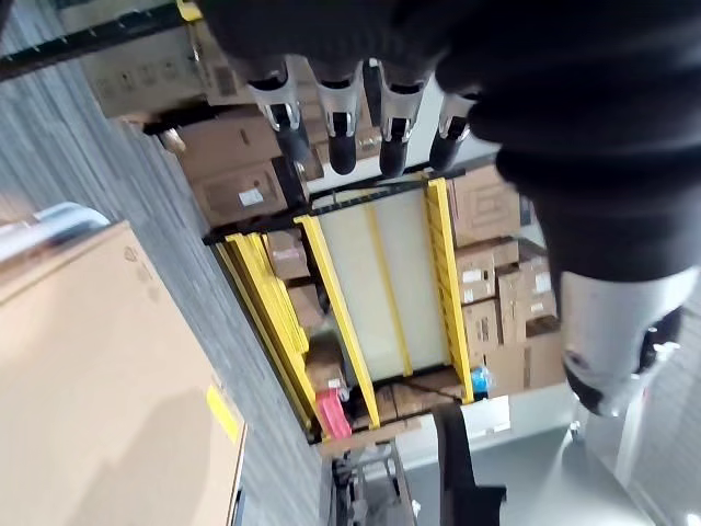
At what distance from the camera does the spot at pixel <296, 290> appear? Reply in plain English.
About 183.2 centimetres from the camera.
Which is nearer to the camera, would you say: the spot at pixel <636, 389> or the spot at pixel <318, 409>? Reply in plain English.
Pretty sure it's the spot at pixel <636, 389>.
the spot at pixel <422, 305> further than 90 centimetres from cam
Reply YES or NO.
YES.
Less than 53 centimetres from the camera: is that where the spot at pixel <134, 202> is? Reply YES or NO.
NO.
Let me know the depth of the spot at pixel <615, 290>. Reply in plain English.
8.7 centimetres.
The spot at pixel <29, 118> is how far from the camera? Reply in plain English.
I'd estimate 79.9 centimetres.
